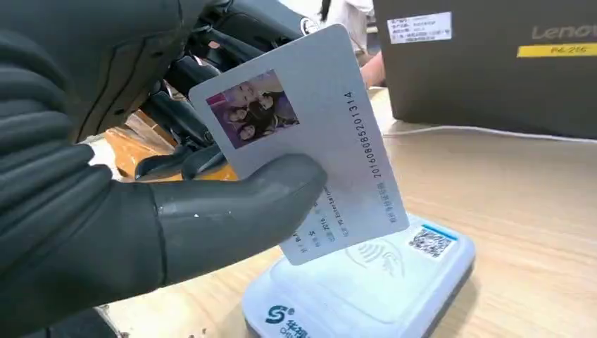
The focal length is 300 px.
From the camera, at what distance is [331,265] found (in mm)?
182

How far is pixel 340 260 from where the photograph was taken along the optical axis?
18.3cm
